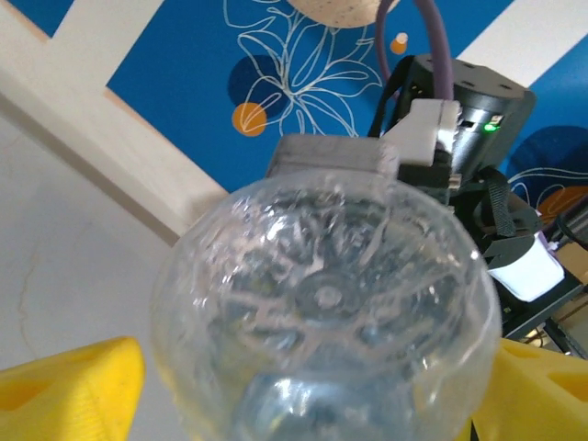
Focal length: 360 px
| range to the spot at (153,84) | 0.63 meters |
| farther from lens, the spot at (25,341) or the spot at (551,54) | the spot at (551,54) |
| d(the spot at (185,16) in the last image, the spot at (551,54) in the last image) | 0.60 meters |
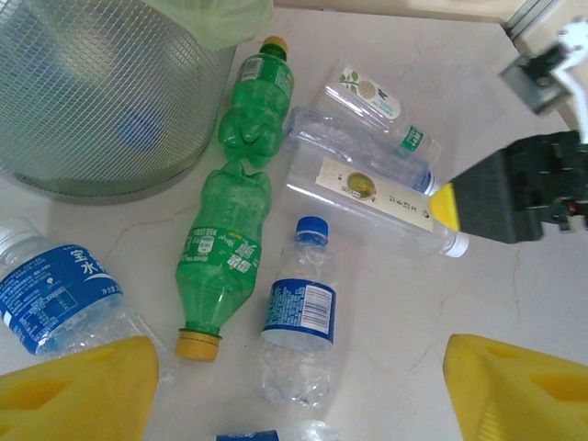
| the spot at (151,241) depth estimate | 0.31 meters |
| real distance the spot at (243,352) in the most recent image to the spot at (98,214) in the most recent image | 0.17 meters |
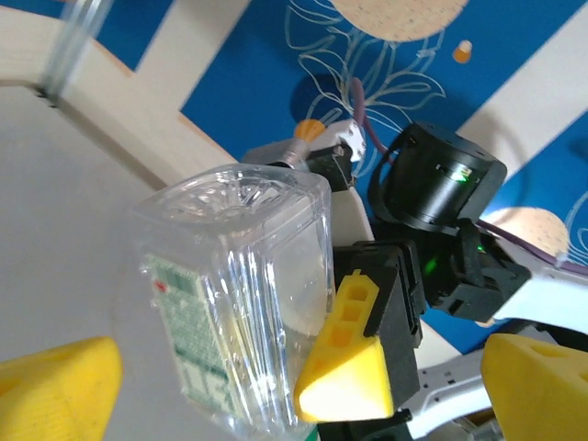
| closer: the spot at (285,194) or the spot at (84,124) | the spot at (285,194) |
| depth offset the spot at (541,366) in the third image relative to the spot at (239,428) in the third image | -0.07 meters |
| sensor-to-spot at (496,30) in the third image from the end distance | 0.58 meters |
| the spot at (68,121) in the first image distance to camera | 0.66 meters |
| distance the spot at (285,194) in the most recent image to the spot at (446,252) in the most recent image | 0.18 meters |
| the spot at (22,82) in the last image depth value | 0.67 meters |
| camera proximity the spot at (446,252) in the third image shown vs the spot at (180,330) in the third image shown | the spot at (180,330) in the third image shown |
